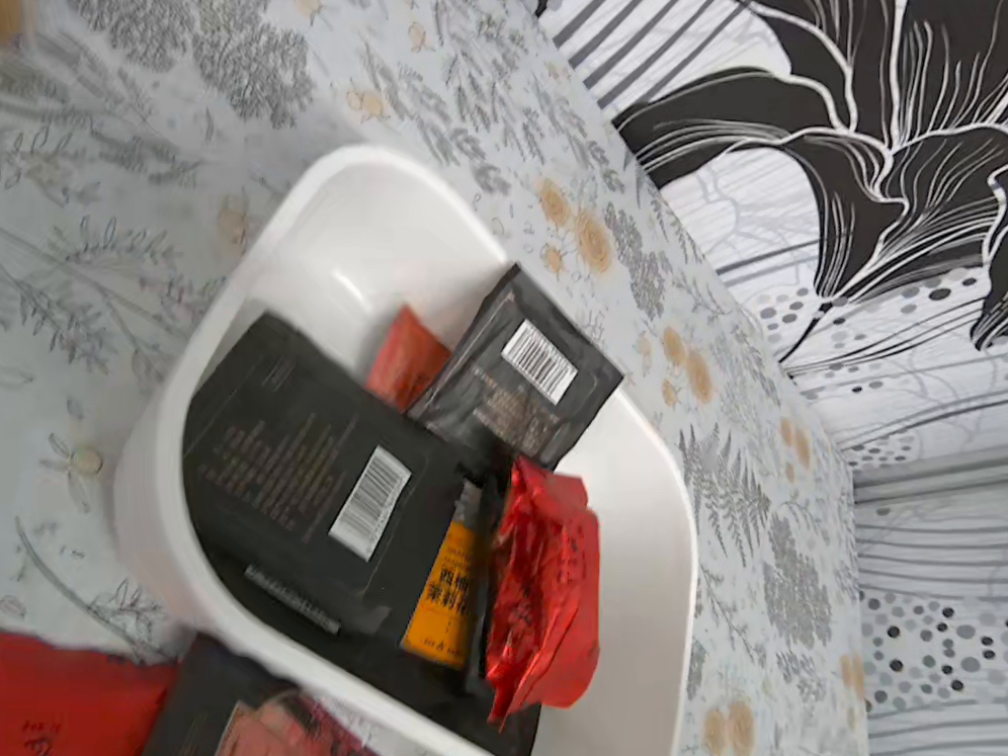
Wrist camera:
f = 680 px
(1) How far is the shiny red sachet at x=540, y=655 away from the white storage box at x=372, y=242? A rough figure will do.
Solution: around 16cm
